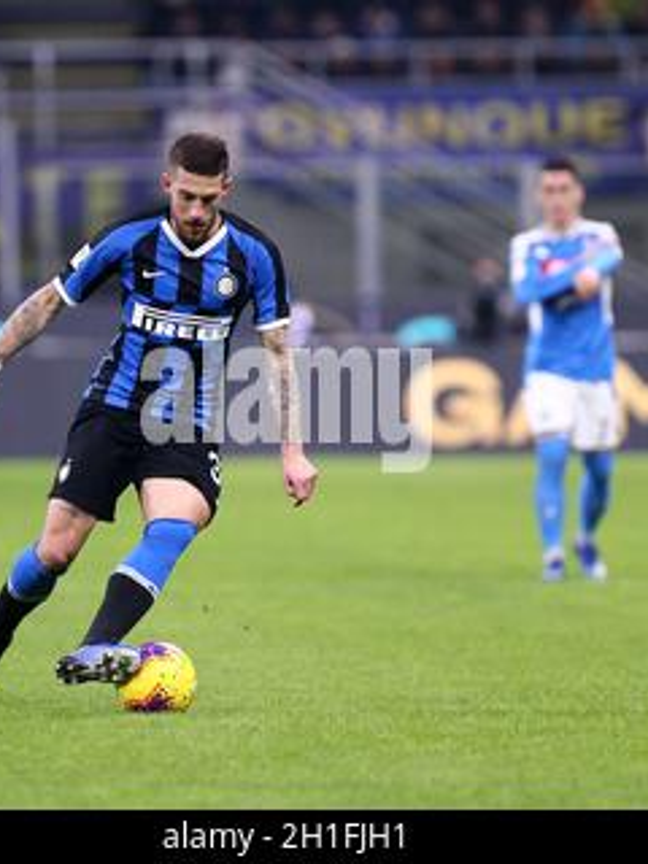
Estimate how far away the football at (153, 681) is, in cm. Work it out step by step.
Endpoints: (117, 689), (196, 689)
Real size ≈ 27.1 cm
Apparent size = 196 - 117 = 79 px
Focal length ≈ 2770 px
Distance = focal length · real size / apparent size = 2770 · 27.1 / 79 = 950.2 cm
